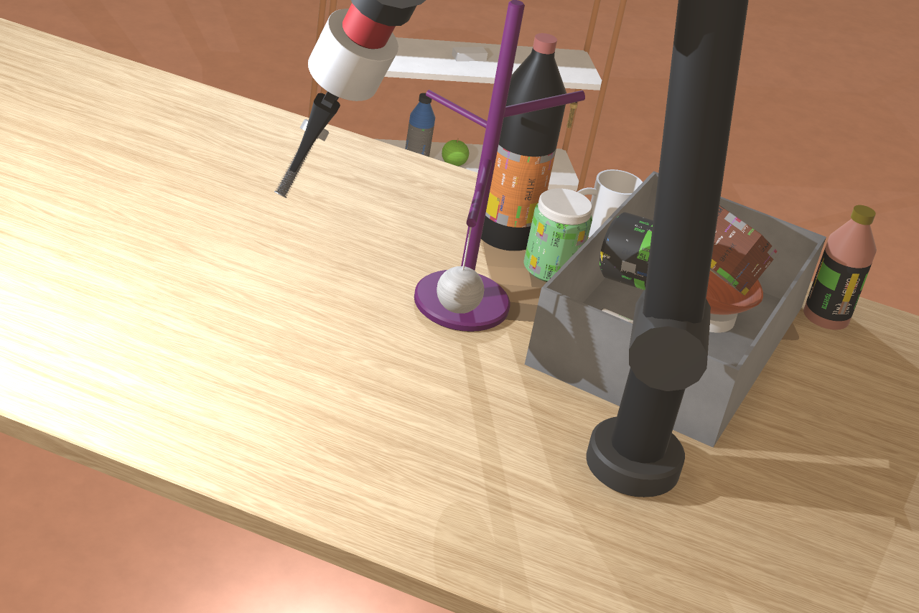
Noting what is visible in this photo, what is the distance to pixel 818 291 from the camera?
199.6cm

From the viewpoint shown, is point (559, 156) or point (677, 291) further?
point (559, 156)

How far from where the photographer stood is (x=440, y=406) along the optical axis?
1.74m

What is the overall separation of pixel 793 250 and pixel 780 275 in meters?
0.04

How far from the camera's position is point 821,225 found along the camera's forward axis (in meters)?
4.07

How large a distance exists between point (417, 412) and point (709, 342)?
44.7cm

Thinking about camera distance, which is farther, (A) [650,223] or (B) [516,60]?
(B) [516,60]

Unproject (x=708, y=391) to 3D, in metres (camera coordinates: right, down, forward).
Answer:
(0.298, 0.102, 1.722)

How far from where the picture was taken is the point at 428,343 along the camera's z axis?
184.3 centimetres

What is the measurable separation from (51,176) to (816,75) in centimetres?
345.4

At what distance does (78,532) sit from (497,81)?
55.30 inches

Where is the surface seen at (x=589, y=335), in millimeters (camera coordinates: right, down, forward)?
(160, 36, 1767)

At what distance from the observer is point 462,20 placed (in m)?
4.85

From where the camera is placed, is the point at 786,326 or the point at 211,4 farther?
the point at 211,4

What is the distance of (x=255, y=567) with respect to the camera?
2.68 meters

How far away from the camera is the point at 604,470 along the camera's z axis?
1658 mm

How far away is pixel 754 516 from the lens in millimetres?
1665

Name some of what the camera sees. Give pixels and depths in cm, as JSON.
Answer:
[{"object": "bottle", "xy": [525, 149], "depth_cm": 195.9}]
